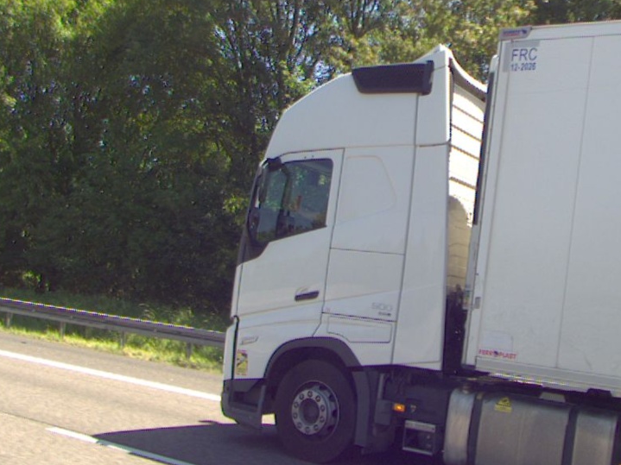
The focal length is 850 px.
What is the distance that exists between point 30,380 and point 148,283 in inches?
515

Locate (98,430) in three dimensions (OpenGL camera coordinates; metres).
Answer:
(-2.18, -1.98, -8.86)

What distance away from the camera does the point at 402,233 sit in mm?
7838

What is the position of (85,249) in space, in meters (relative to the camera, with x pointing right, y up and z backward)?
(-7.35, -0.60, -28.61)

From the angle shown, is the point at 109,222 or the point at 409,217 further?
the point at 109,222

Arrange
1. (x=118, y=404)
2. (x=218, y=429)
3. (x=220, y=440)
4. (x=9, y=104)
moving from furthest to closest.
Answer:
(x=9, y=104) > (x=118, y=404) > (x=218, y=429) > (x=220, y=440)

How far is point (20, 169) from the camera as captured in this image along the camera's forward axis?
27.6 m

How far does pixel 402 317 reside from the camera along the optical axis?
25.4ft

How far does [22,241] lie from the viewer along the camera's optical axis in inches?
1167

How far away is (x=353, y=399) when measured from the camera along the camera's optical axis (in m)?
7.92

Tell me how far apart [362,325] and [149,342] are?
13935mm

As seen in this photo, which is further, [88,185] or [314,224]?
[88,185]

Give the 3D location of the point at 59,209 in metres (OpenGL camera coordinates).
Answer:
(-7.94, 0.65, -27.98)

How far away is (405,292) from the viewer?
25.4 feet

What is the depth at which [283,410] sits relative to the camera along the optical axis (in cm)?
842

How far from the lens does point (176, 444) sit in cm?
849

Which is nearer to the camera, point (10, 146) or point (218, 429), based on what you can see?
point (218, 429)

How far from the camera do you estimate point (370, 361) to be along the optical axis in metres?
8.43

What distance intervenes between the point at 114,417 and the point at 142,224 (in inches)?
635

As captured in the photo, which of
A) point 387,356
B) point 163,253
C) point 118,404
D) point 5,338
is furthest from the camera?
point 163,253

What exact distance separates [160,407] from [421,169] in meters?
4.96

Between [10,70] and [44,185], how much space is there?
7576 mm

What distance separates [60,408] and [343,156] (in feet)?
14.7
